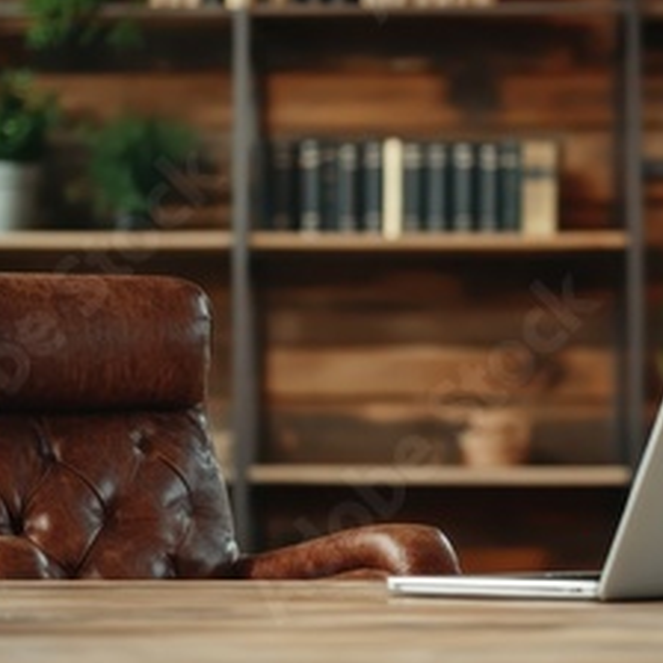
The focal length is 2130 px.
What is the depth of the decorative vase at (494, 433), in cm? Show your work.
Edge pixels: (457, 438), (531, 438)
Actual size ≈ 18.3 cm
Apparent size = 531 − 457 = 74 px
Depth = focal length × actual size / apparent size = 2130 × 18.3 / 74 = 526.7 cm
